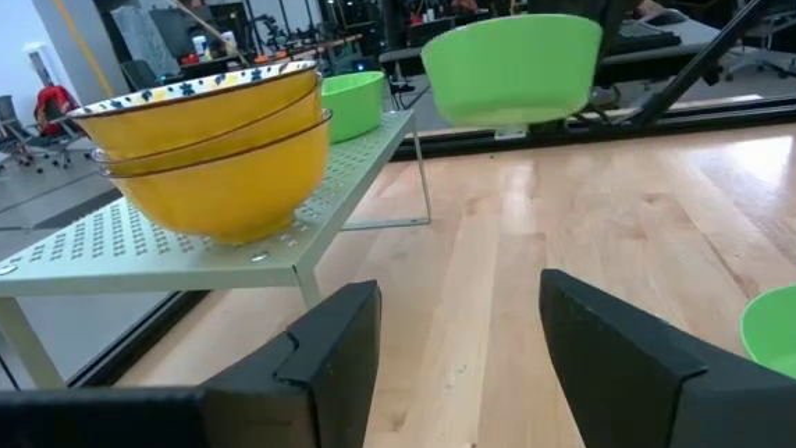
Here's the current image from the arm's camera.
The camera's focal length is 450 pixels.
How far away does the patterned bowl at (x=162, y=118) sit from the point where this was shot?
Estimated at 7.2 inches.
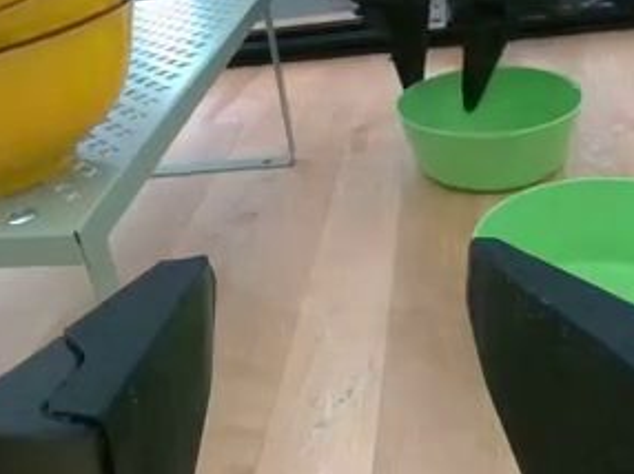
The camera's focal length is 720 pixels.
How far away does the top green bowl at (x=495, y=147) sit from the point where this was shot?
Estimated at 17.1 inches.
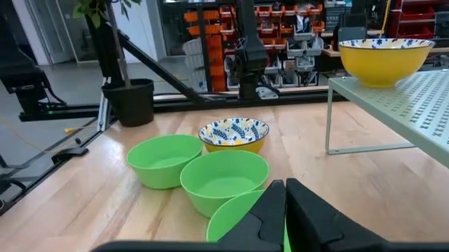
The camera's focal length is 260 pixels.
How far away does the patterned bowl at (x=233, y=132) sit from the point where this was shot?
Estimated at 19.7 inches.
